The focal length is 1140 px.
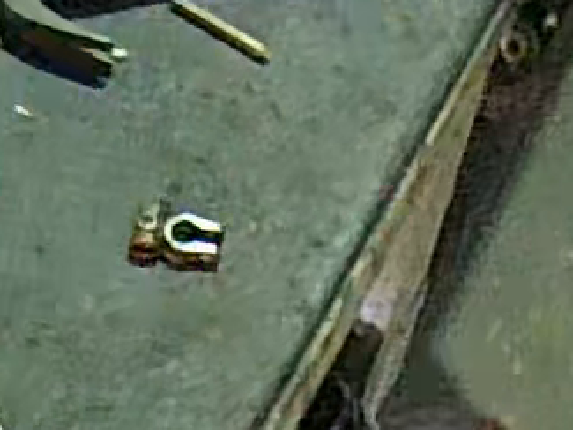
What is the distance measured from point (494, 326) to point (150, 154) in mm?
837

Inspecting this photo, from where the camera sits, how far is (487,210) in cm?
144.7

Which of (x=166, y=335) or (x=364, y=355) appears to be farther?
(x=364, y=355)

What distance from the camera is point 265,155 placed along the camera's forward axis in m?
0.66

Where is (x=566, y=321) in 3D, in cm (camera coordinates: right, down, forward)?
(33.6, 12.9, 141.3)

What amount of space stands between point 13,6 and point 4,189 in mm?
111

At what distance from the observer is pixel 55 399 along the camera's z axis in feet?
1.91

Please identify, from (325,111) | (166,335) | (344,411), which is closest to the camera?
(166,335)

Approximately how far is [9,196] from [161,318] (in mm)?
113

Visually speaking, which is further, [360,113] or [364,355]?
[364,355]

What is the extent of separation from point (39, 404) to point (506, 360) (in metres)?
0.91

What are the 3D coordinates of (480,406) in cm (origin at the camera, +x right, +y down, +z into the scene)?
(22.9, 22.9, 138.6)

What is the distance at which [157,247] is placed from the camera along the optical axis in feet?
2.02

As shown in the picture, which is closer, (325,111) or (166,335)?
(166,335)

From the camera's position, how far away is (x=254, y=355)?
23.62 inches

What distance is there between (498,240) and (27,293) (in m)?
0.92

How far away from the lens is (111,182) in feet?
2.13

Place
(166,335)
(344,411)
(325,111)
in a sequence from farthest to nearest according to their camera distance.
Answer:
(344,411)
(325,111)
(166,335)

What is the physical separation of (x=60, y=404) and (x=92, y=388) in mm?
19

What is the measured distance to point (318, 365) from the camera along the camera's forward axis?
25.33 inches

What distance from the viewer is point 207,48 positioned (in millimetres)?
681

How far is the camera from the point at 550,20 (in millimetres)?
1388

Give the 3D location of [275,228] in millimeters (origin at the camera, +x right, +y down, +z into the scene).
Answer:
(-6, 7, 633)
